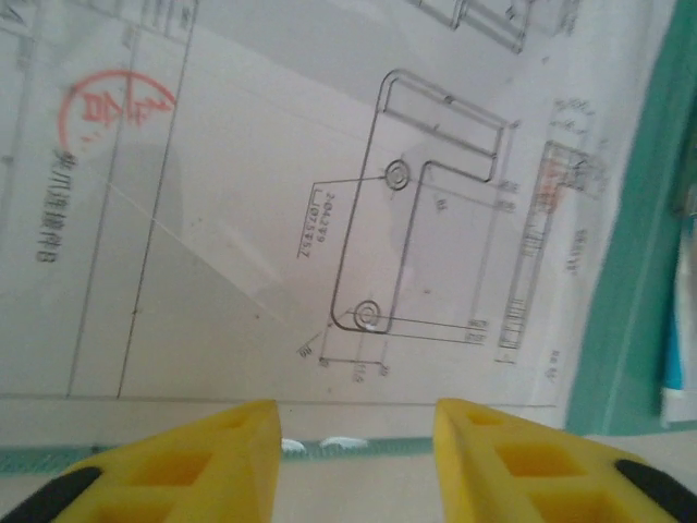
Input: How long is the red stamp at (112, 95) in actual size? Use m. Roughly is fine.
Output: 0.02 m
